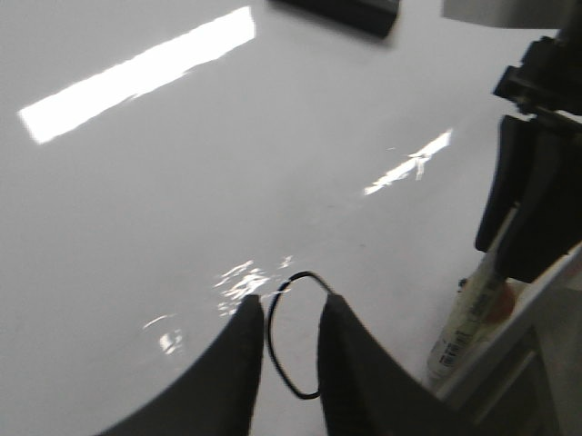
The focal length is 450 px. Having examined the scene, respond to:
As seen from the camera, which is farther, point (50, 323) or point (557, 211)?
point (50, 323)

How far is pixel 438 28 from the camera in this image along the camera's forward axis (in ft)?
1.417

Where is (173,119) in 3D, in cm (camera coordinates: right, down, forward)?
(-9.0, -6.1, 34.1)

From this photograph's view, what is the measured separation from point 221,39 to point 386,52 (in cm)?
14.9

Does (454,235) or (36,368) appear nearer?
(36,368)

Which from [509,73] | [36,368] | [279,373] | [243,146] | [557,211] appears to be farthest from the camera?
[243,146]

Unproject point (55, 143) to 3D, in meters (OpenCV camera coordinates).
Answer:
(-0.164, -0.039, 0.315)

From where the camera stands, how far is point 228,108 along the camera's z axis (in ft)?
1.161

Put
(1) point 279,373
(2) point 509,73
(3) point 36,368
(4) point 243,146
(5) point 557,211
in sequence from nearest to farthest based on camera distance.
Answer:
(5) point 557,211
(2) point 509,73
(3) point 36,368
(1) point 279,373
(4) point 243,146

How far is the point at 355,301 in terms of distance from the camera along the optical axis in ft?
1.083

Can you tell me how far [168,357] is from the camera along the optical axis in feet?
0.944

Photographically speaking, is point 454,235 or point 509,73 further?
point 454,235

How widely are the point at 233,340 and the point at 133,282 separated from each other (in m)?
0.232

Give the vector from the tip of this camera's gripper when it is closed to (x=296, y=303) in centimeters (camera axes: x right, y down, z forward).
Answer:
(0.4, 4.1, 20.3)

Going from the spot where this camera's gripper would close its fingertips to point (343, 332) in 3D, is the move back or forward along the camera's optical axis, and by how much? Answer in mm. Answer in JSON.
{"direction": "back", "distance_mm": 26}

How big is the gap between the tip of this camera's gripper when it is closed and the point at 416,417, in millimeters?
55

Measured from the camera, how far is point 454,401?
32.6cm

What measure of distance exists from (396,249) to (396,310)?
1.83 inches

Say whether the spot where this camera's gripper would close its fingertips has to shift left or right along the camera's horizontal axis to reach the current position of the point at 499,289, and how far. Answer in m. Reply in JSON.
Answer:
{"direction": "right", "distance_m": 0.103}

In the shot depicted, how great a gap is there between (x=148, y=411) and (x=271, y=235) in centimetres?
26.6

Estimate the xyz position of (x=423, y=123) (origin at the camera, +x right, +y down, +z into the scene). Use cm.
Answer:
(11.6, -6.7, 39.4)

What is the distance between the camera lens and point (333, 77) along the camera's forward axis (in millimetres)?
387

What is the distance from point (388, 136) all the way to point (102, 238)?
0.238 meters

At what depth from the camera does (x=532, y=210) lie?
197 mm

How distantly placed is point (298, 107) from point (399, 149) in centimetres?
9.3

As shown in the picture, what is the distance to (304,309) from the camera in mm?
319

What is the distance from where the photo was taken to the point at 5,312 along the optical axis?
27.4 cm
